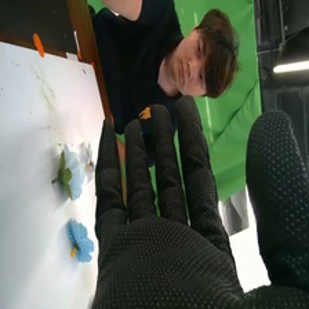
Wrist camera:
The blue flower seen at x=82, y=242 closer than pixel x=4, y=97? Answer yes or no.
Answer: No.
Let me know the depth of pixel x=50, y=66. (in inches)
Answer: 10.0 in.
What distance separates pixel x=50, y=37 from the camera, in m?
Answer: 0.267 m.
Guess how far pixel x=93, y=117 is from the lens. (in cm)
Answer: 37.5 cm.
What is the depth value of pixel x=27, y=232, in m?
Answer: 0.173 m.
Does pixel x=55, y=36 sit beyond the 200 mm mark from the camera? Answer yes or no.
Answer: Yes.
